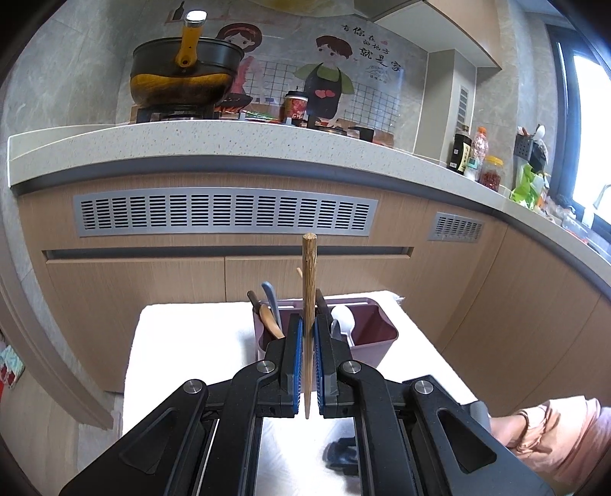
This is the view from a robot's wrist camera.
> Need the closer of pixel x=330, y=115 and the wok @ x=183, y=76 to the camera.
the wok @ x=183, y=76
> Which is closer to where the photo was taken from, the grey-handled utensil @ x=272, y=301 or the maroon utensil holder @ x=376, y=336?
the grey-handled utensil
> How far away from the viewer does the white spoon @ x=342, y=316 sit? Use millimeters. No need to be exact. Say it as you would aloud.
three hundred twenty-three millimetres
> Guess how far pixel x=465, y=274 is from the lens. Use millimeters. No need to be exact. Say it as you would aloud.
seven hundred fourteen millimetres
> Which one is less deep in the scene, pixel x=497, y=191 or the counter @ x=228, y=140?
the counter @ x=228, y=140
> What's the depth of pixel x=458, y=102 in this frame? Use millimeters. No need to be exact. Say it as you would aloud.
seven hundred fifty-four millimetres
